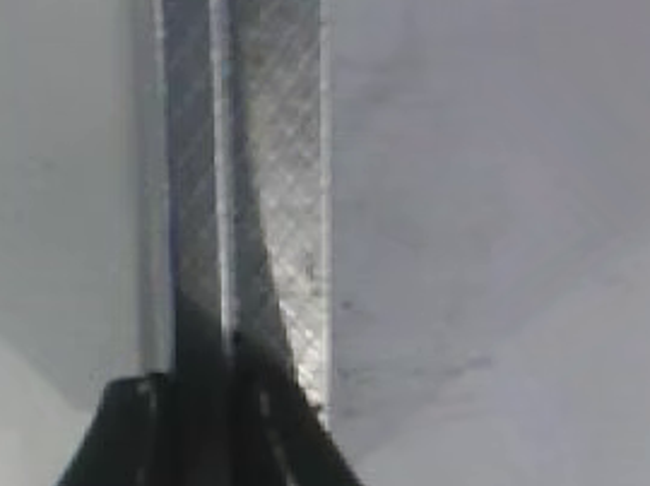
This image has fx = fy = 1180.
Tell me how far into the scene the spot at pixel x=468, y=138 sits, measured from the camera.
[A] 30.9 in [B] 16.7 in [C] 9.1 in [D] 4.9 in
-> [D]
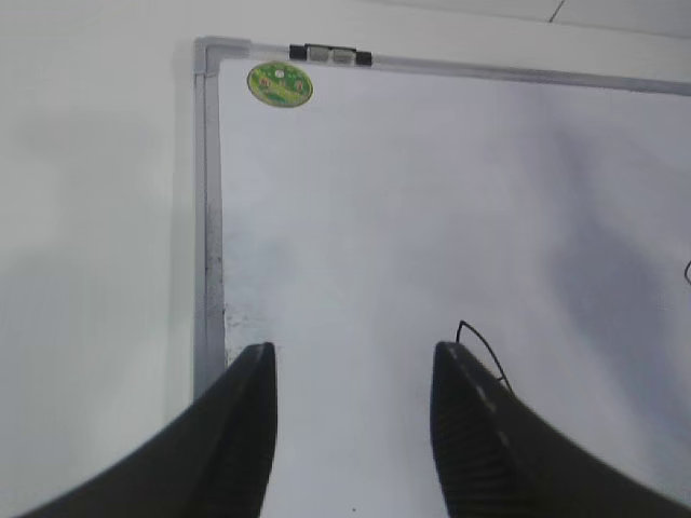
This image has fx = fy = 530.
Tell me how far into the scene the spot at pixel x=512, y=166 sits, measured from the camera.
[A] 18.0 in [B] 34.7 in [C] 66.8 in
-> [A]
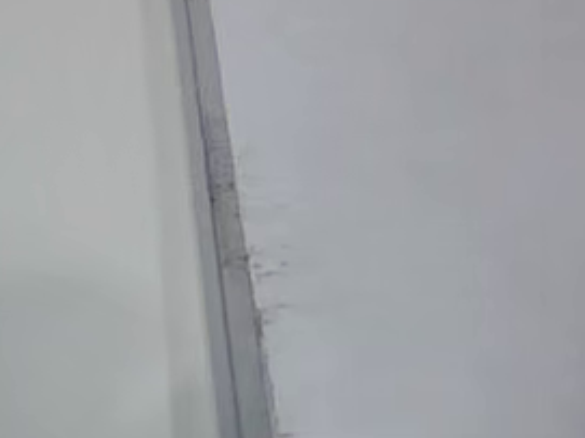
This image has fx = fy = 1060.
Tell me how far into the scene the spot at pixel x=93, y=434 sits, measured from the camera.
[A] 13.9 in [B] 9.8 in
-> [A]
